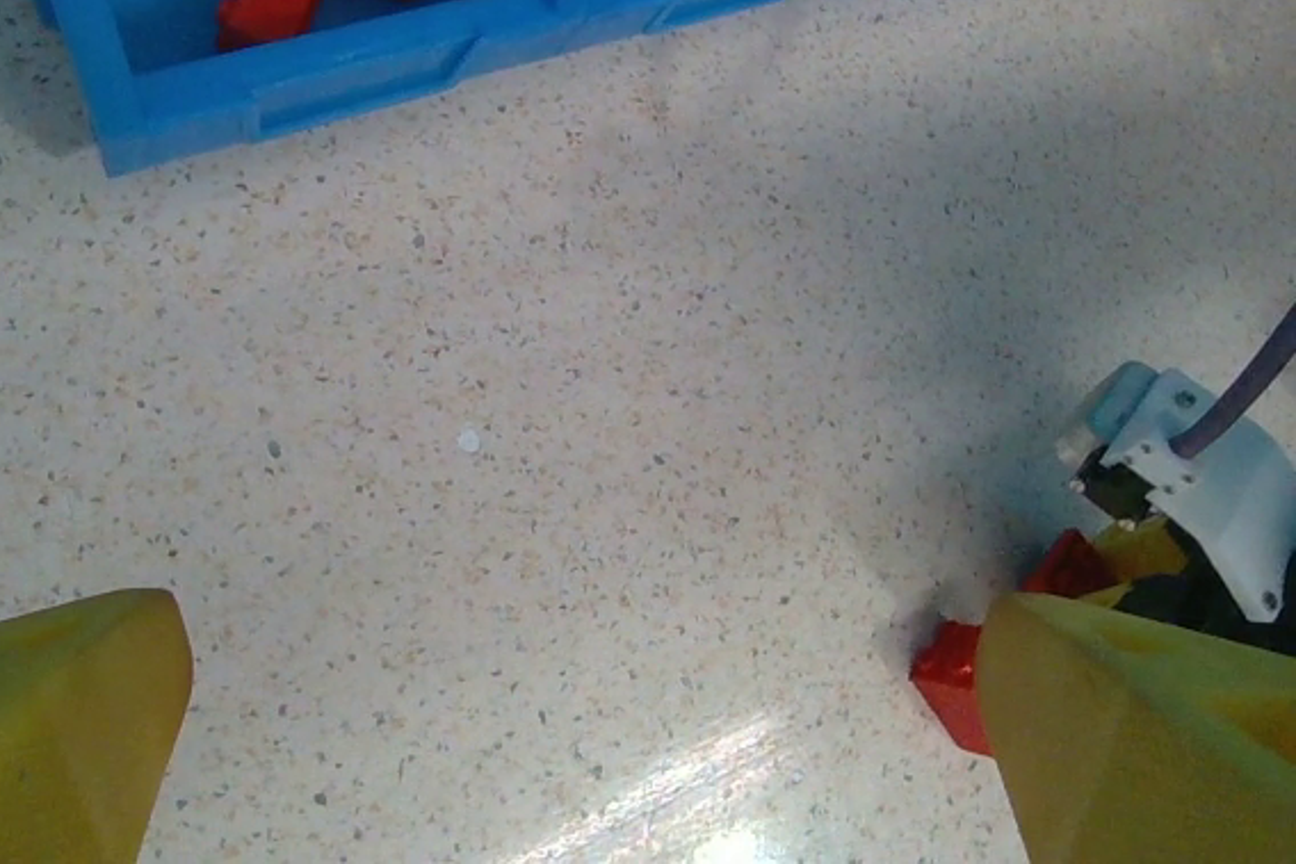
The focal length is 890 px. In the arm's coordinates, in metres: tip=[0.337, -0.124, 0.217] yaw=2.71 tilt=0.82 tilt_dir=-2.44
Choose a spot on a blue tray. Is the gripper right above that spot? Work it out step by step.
Blue tray: at (363, 78)
Going straight down, the gripper lands at: (310, 576)
Error right in the image ~ -0.001 m
Error up in the image ~ 0.148 m
Image right, in the arm's axes = (cos(yaw), sin(yaw)) = (cos(2.71), sin(2.71)) = (-0.908, 0.418)
Image up, in the arm's axes = (-sin(yaw), cos(yaw)) = (-0.418, -0.908)
Move = error right * image right + error up * image up = -0.001 * (-0.908, 0.418) + 0.148 * (-0.418, -0.908) = (-0.061, -0.135) m
Target = tip + move = (0.337, -0.124) + (-0.061, -0.135) = (0.276, -0.259) m
Distance to move = sqrt((-0.061)**2 + (-0.135)**2) = 0.148 m
Lined up (within 0.02 m)? 0.148 >= 0.02, so no
